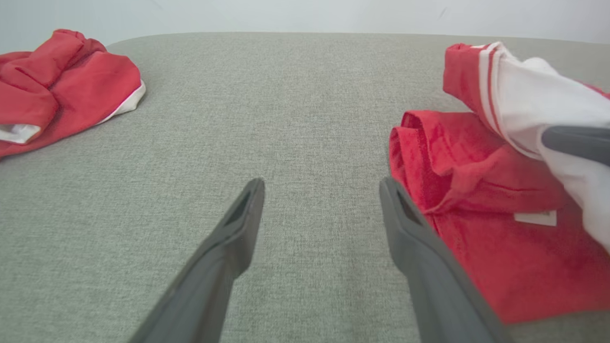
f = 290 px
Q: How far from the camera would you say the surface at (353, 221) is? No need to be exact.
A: roughly 17 centimetres
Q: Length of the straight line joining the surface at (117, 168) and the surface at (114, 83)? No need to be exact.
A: roughly 9 centimetres
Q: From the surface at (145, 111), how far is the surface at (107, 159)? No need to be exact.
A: roughly 6 centimetres
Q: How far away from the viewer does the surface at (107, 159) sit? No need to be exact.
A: roughly 22 centimetres
